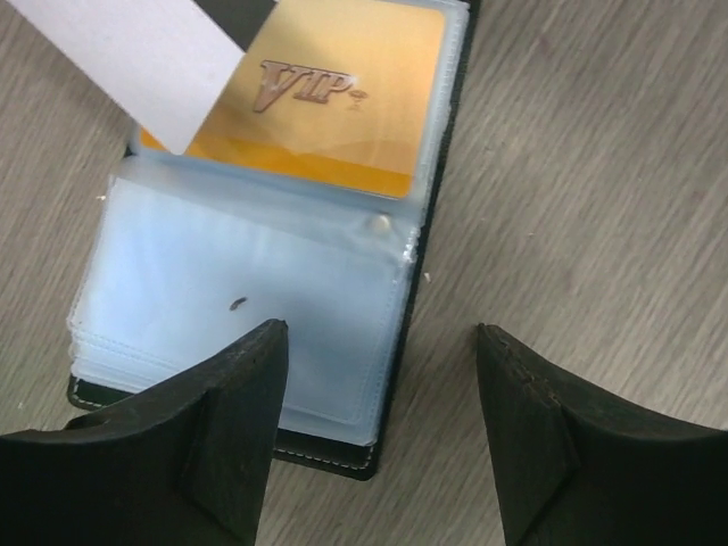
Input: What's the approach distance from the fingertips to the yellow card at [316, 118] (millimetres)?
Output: 46 mm.
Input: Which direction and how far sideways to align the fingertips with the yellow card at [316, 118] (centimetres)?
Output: Left 1.9 cm.
